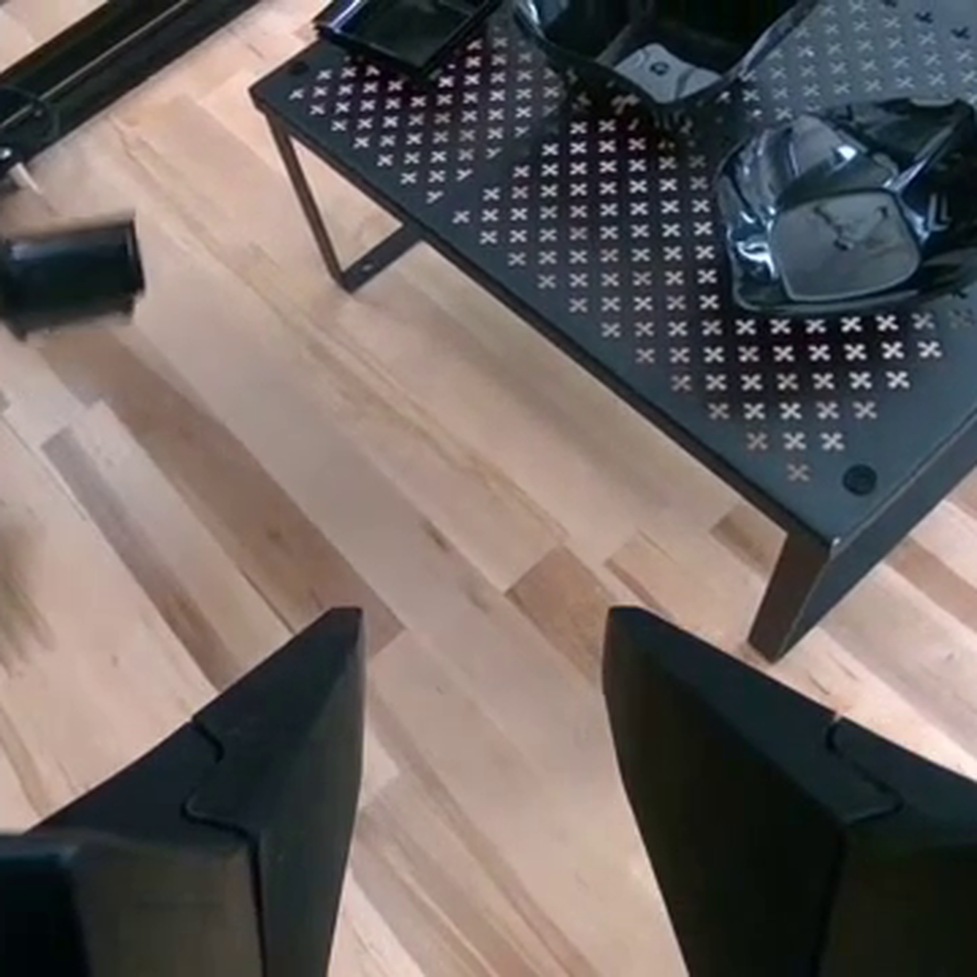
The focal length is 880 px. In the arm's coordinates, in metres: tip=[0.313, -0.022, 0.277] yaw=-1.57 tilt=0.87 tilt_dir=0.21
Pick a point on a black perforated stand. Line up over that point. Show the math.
Black perforated stand: at (839, 411)
Spot straight below the gripper: (610, 858)
Offset right in the picture ≈ 0.090 m
Offset up in the picture ≈ 0.120 m
Picture right, in the arm's axes = (cos(yaw), sin(yaw)) = (cos(-1.57), sin(-1.57)) = (0.001, -1.000)
Picture up, in the arm's axes = (-sin(yaw), cos(yaw)) = (1.000, 0.001)
Move = offset right * picture right + offset up * picture up = 0.090 * (0.001, -1.000) + 0.120 * (1.000, 0.001) = (0.120, -0.090) m
Goal = tip + move = (0.313, -0.022) + (0.120, -0.090) = (0.433, -0.112) m
Length of the move = sqrt(0.120^2 + (-0.090)^2) = 0.150 m
Lined up already (within 0.02 m)? 0.150 >= 0.02, so no
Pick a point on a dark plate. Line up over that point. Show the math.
Dark plate: at (424, 42)
Spot straight below the gripper: (610, 858)
Offset right in the picture ≈ -0.040 m
Offset up in the picture ≈ 0.301 m
Picture right, in the arm's axes = (cos(yaw), sin(yaw)) = (cos(-1.57), sin(-1.57)) = (0.001, -1.000)
Picture up, in the arm's axes = (-sin(yaw), cos(yaw)) = (1.000, 0.001)
Move = offset right * picture right + offset up * picture up = -0.040 * (0.001, -1.000) + 0.301 * (1.000, 0.001) = (0.301, 0.040) m
Goal = tip + move = (0.313, -0.022) + (0.301, 0.040) = (0.614, 0.018) m
Length of the move = sqrt(0.301^2 + 0.040^2) = 0.304 m
Lined up already (within 0.02 m)? 0.304 >= 0.02, so no
